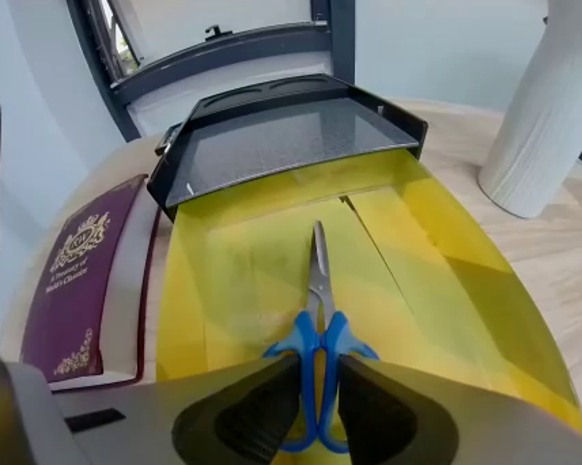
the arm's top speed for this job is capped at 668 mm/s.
Input: What depth does the camera see the point at (453, 275) at?
Output: 12.1 cm.
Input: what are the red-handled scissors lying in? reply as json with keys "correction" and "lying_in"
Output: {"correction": "the scissors' handles are blue, not red", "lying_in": "a yellow tray"}
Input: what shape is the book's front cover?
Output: rectangular
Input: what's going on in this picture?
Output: a gripper's camera looks down at a pair of scissors in a yellow tray with a dark cover at the far end, with a thick book on one side and a white ribbed object on the other.
Input: What's the length of the vector from the spot at (355, 424) to the point at (453, 275)?
Output: 12.2 cm.
Input: How far is the spot at (204, 102) to the spot at (449, 208)?
Output: 33.3 cm.
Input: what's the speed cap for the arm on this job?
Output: it's capped at 668 mm/s.
